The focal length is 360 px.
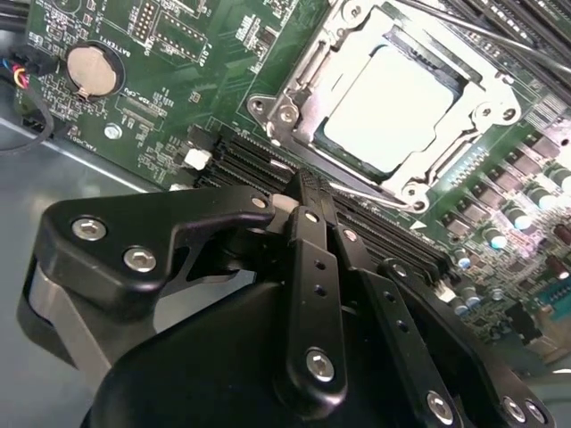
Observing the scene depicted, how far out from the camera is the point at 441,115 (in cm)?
14.7

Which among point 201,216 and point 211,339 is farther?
point 201,216

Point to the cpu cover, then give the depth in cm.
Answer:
[314,67], 14.0 cm

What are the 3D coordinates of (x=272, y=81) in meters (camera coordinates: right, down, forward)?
(-0.005, -0.055, 0.150)

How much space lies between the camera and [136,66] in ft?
0.487

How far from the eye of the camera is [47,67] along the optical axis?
14.4 cm

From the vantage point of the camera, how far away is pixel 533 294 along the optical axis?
0.209 metres

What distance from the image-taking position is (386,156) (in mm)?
157

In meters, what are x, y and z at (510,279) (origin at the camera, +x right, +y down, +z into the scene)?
(0.132, 0.039, 0.204)

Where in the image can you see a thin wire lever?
(380, 199)

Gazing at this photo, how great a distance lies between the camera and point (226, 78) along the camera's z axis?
0.150 metres

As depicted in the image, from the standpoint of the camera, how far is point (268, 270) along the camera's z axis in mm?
109

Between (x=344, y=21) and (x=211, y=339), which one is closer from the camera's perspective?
(x=211, y=339)

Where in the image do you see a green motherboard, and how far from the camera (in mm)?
(179, 80), 151 mm

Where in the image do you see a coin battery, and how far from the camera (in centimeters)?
[94, 72], 14.5 centimeters

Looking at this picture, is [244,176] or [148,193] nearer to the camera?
[148,193]

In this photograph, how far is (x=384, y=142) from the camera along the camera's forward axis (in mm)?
154

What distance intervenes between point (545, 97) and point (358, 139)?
8.1cm

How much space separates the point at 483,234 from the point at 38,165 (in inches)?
8.56

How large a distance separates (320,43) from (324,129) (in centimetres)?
3.4

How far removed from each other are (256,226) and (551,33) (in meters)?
0.135
